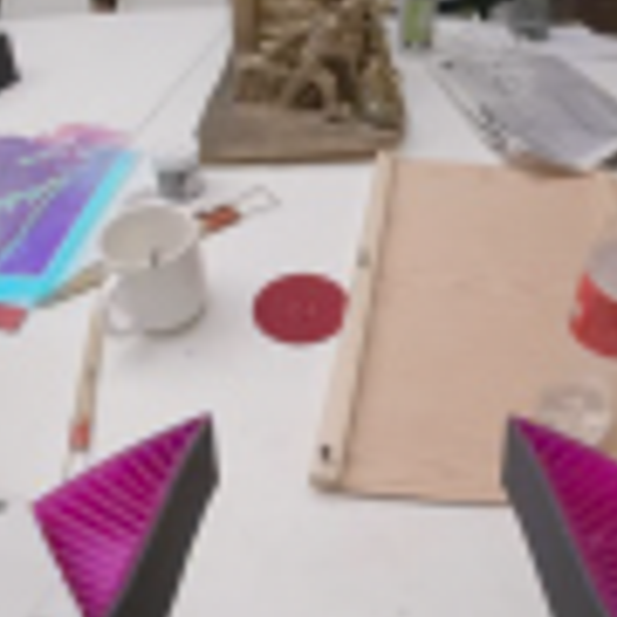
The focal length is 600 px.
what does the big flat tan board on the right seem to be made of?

wood

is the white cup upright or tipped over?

upright

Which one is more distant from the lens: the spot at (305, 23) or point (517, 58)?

Point (517, 58).

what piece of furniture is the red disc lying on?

table

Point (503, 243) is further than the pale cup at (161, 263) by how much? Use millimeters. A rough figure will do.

~137 millimeters.

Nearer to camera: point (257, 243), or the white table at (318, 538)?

The white table at (318, 538).

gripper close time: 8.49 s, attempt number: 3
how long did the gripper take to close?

8.49 s

